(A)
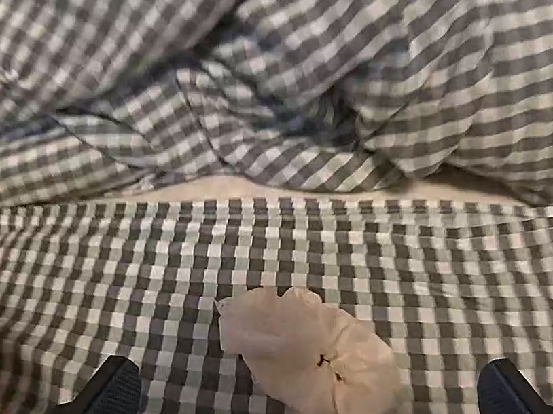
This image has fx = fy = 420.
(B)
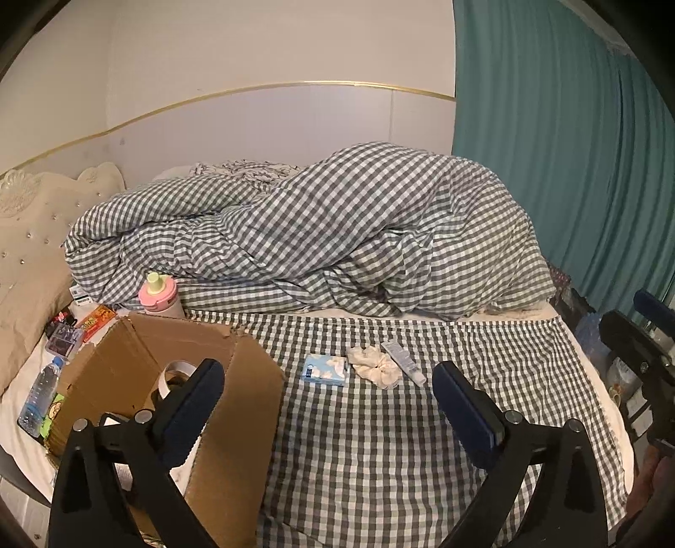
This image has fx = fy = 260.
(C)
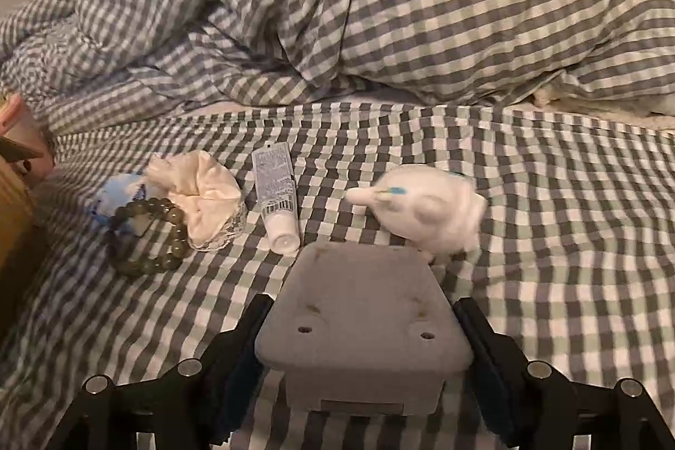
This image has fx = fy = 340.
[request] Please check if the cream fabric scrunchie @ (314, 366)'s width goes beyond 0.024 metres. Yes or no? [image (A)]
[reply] yes
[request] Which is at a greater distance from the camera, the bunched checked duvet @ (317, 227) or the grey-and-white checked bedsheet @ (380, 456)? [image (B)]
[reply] the bunched checked duvet
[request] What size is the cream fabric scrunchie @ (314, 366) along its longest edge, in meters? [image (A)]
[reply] 0.106 metres
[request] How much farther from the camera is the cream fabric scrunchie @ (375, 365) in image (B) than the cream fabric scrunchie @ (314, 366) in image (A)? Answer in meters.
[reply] 0.218 metres
